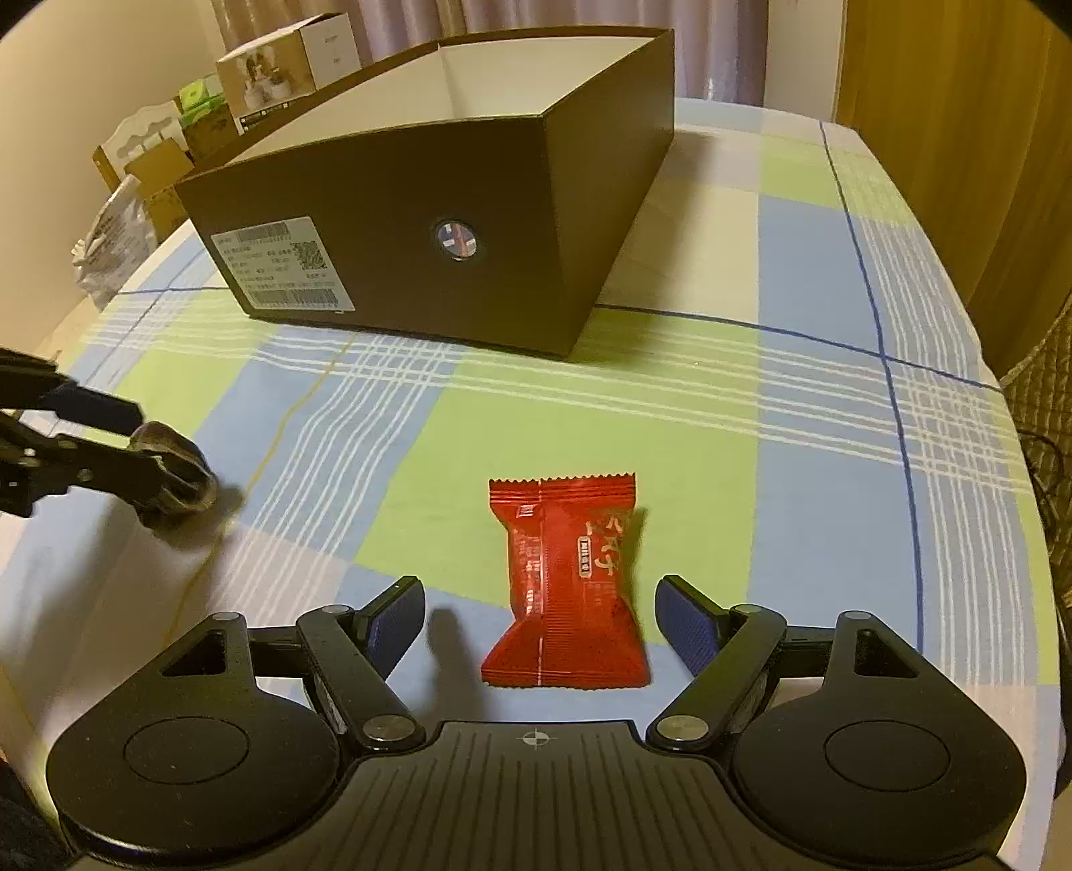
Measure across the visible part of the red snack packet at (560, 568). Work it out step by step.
Physical size: about 6.2 cm
Edges: (556, 479), (566, 688)
Size in the image = sqrt((566 - 556)^2 + (688 - 479)^2) = 209 px
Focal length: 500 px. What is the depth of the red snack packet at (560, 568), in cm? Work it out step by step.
Depth = focal length * physical size / size in the image = 500 * 6.2 / 209 = 14.8 cm
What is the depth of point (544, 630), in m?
0.135
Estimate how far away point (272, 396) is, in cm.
24.9
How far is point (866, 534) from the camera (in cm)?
16.5
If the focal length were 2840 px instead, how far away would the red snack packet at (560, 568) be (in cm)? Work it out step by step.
Depth = focal length * physical size / size in the image = 2840 * 6.2 / 209 = 84.2 cm
